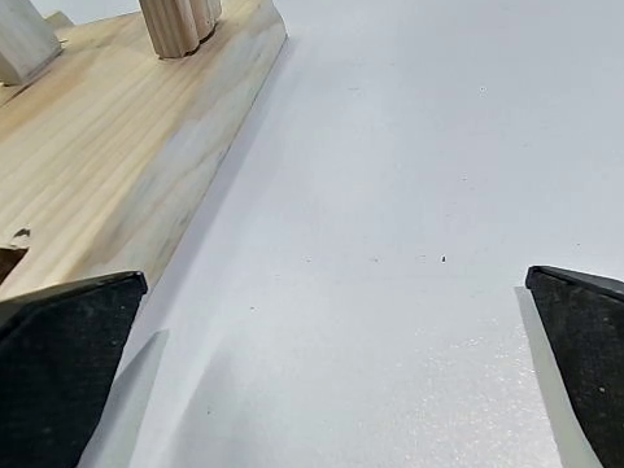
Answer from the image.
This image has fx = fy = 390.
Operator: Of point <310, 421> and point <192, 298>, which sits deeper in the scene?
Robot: Point <192, 298>
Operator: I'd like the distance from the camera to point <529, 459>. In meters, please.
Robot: 0.080 meters
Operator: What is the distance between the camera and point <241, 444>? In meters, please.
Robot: 0.098 meters
